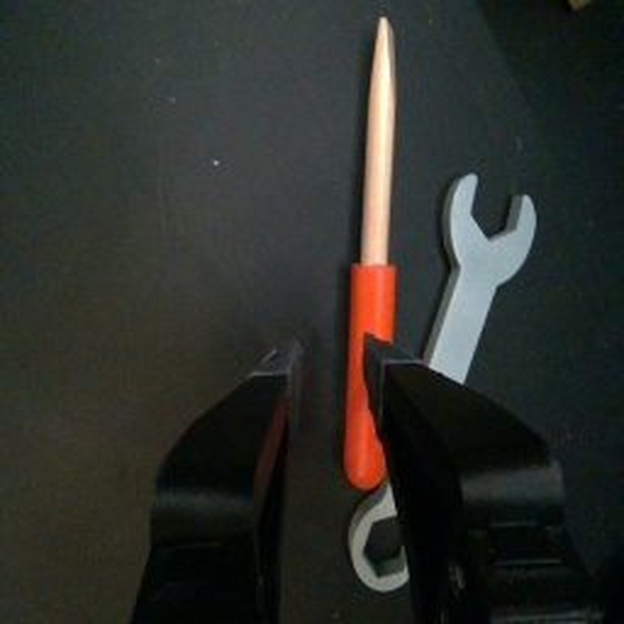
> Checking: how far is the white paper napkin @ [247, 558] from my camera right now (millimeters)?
Can't see any white paper napkin
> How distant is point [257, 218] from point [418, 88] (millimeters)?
80
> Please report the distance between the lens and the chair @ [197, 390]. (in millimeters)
Not found
